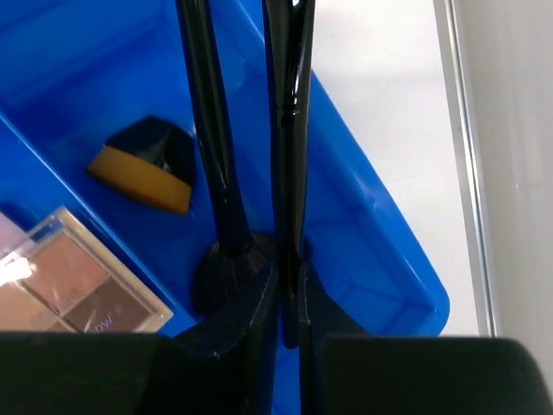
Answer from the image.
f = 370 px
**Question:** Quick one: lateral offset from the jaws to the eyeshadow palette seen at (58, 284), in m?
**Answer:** Best guess: 0.097m to the left.

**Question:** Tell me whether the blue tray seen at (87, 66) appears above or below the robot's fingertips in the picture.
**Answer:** In the picture, the blue tray seen at (87, 66) is above the robot's fingertips.

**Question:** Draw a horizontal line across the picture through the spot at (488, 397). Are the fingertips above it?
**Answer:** Yes.

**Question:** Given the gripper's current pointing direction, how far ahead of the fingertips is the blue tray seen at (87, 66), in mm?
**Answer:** 82mm.

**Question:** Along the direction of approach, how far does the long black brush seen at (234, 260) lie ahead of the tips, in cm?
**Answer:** The long black brush seen at (234, 260) is 2.6cm ahead.

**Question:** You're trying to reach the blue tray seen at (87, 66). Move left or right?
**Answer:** Should be left.

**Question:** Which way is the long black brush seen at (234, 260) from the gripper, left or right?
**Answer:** Pretty sure it's left.

